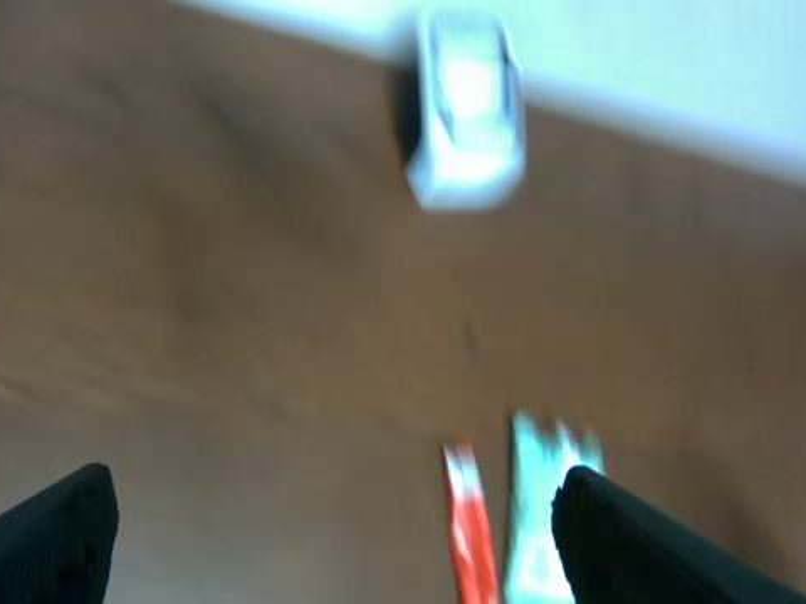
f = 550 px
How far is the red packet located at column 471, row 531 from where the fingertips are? Estimated at 36.4 cm.
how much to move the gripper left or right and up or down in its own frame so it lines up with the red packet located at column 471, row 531 It's 10.7 cm right and 26.6 cm down.
